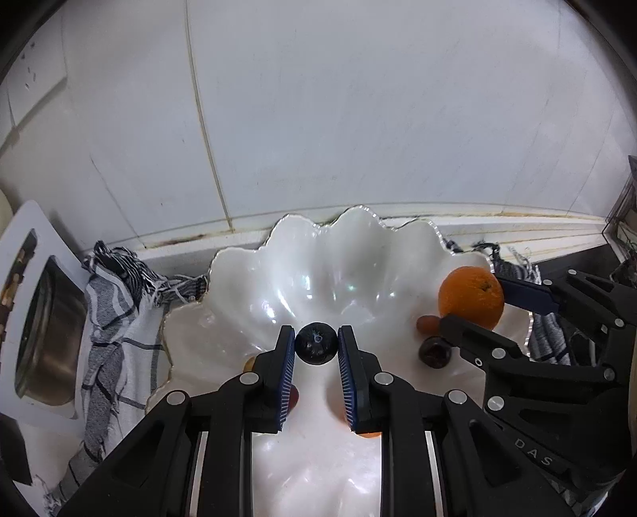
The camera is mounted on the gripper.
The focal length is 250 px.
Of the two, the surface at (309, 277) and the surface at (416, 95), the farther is the surface at (309, 277).
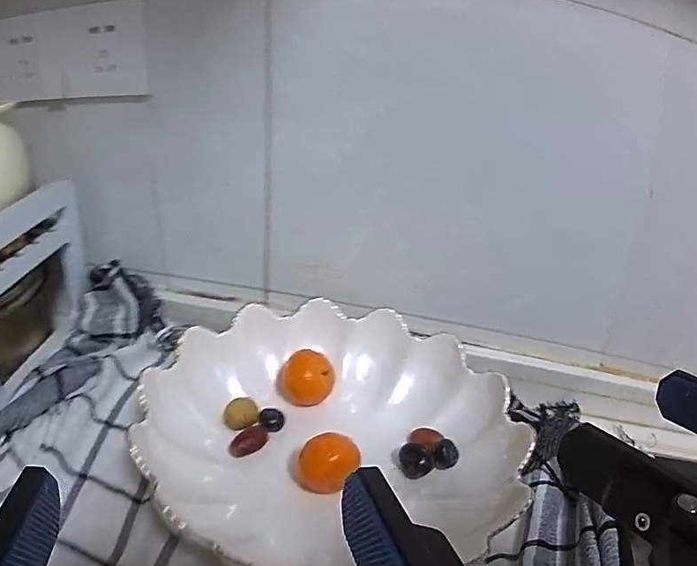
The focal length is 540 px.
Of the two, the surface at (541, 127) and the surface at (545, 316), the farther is the surface at (545, 316).
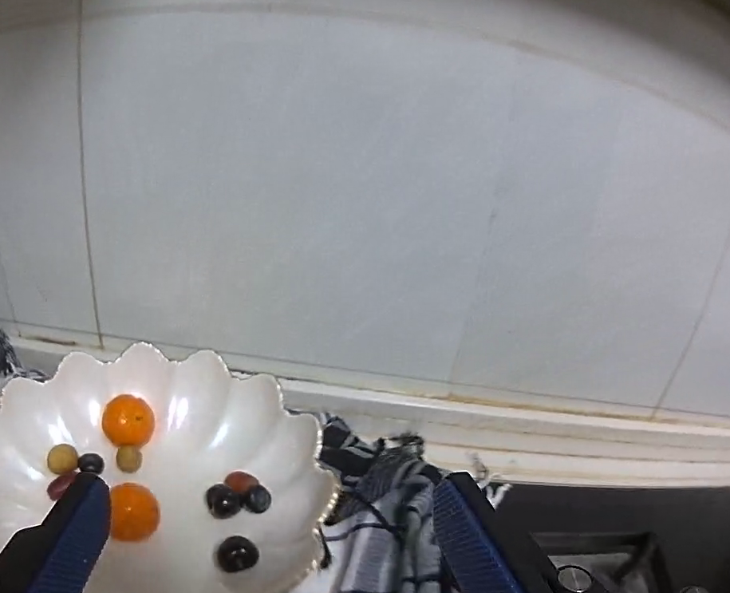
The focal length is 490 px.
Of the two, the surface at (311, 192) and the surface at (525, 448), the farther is the surface at (525, 448).
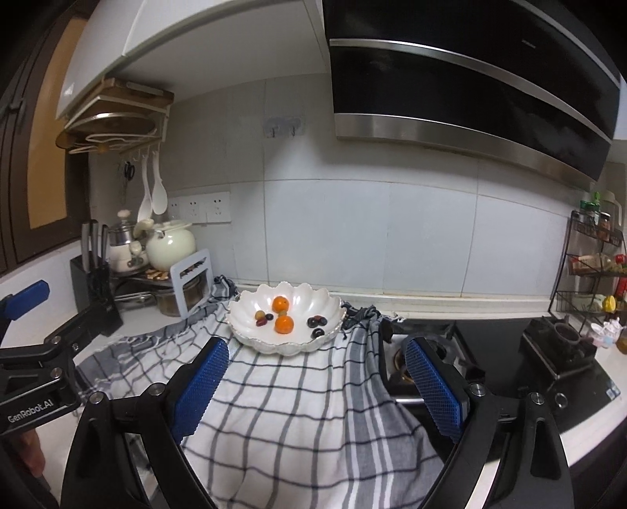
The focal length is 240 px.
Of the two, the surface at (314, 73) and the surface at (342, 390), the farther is the surface at (314, 73).
